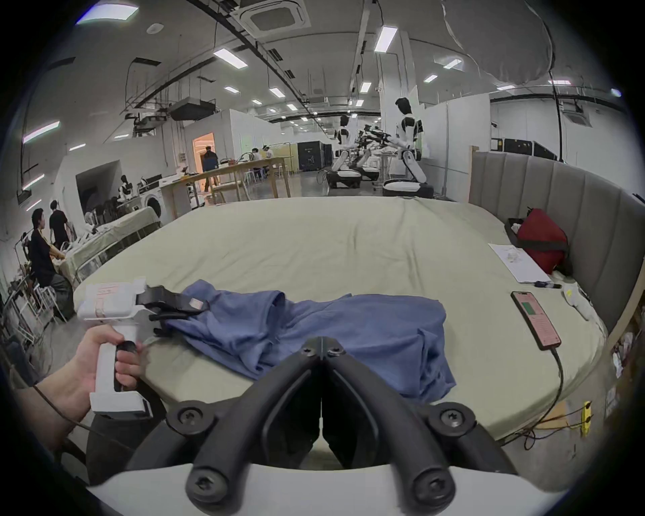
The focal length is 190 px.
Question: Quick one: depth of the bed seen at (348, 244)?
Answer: 0.532 m

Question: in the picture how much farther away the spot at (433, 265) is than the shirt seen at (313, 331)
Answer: 0.157 m

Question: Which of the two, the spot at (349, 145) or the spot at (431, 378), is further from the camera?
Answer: the spot at (349, 145)

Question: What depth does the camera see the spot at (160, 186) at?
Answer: 1.839 m

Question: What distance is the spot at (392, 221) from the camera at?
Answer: 0.681 m

